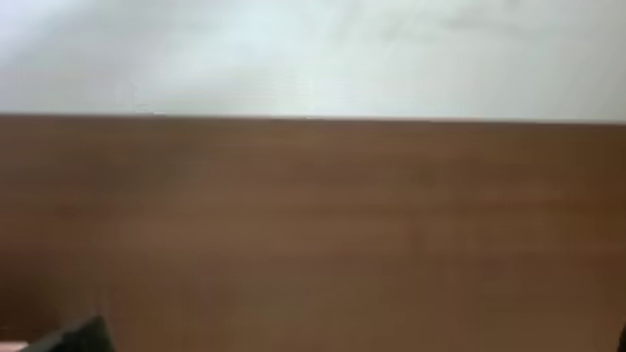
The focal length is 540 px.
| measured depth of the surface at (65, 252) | 498 millimetres |
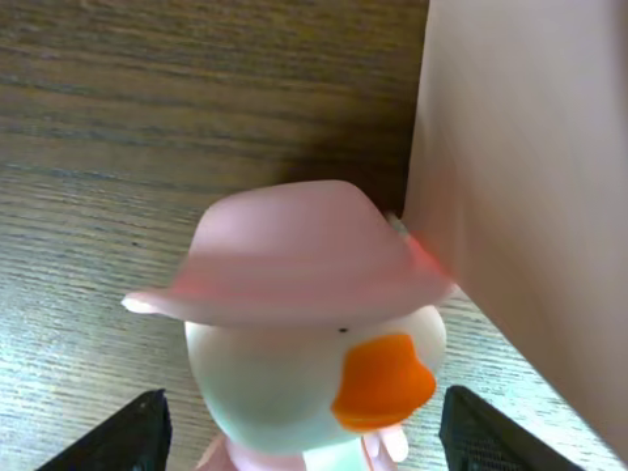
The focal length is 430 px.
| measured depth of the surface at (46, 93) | 107 millimetres |
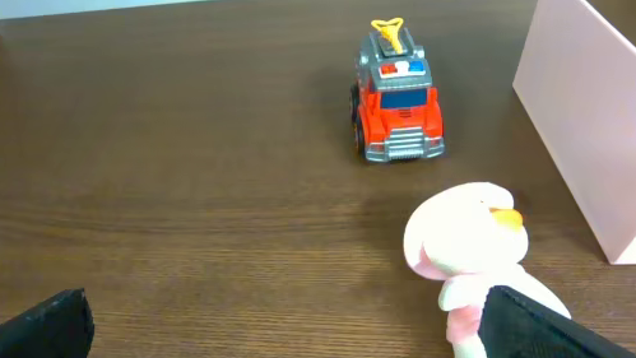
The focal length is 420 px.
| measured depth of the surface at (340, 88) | 400 millimetres |
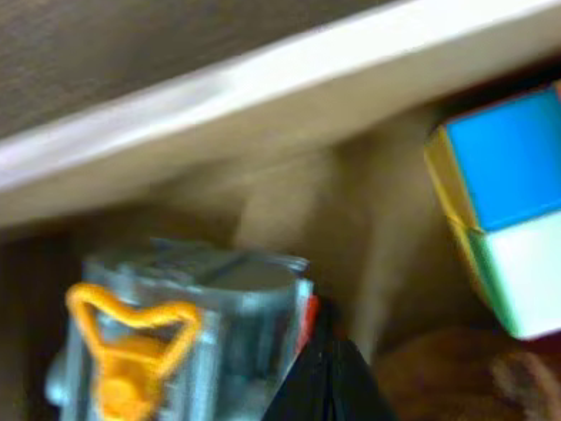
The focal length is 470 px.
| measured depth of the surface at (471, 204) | 89 millimetres |
